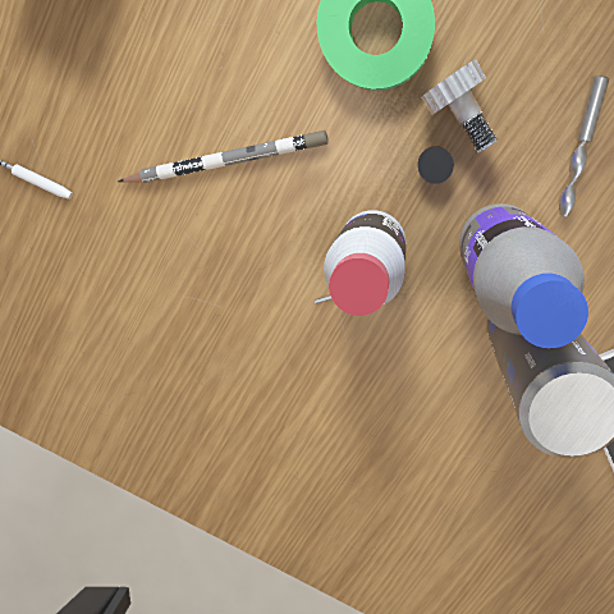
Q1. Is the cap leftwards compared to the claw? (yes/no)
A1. No

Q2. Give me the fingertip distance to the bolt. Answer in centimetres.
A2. 29.1 centimetres

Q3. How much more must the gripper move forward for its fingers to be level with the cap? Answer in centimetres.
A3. 28.0 centimetres

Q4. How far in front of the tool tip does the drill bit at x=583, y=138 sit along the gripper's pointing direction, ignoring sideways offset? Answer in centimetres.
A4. 28.1 centimetres

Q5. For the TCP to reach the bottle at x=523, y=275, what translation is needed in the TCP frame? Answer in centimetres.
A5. 6.1 centimetres right / 3.1 centimetres up / 15.9 centimetres forward

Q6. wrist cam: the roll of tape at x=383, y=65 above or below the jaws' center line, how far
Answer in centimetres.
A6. 13.3 centimetres up

